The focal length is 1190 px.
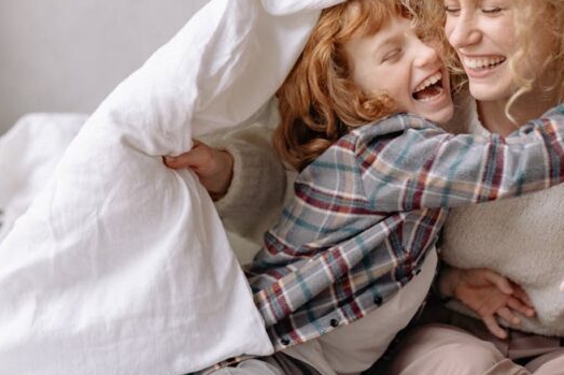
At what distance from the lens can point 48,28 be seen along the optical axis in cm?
296

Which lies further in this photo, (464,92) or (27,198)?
(27,198)

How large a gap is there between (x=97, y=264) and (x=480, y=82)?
57cm

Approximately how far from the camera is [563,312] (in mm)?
1676

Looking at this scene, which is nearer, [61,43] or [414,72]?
[414,72]

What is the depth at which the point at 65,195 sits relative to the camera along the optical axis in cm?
158

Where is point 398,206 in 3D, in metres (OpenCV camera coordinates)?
(0.15, 0.03, 1.56)

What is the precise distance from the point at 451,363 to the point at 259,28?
534 millimetres

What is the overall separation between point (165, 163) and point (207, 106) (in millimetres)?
98

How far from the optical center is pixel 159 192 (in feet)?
5.24

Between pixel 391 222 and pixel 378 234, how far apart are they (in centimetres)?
2

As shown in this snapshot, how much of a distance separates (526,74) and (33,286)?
0.71m

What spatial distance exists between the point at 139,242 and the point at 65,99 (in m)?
1.47

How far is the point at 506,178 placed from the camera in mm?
1484

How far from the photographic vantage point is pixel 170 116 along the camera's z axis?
1.58 metres

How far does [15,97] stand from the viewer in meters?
2.97

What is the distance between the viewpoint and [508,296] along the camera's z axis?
171cm

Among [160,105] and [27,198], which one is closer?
[160,105]

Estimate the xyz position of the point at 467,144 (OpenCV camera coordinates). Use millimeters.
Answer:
(239, -55, 1531)

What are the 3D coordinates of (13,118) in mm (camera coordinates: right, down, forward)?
(-671, -172, 2977)

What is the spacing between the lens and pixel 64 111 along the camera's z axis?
2991mm
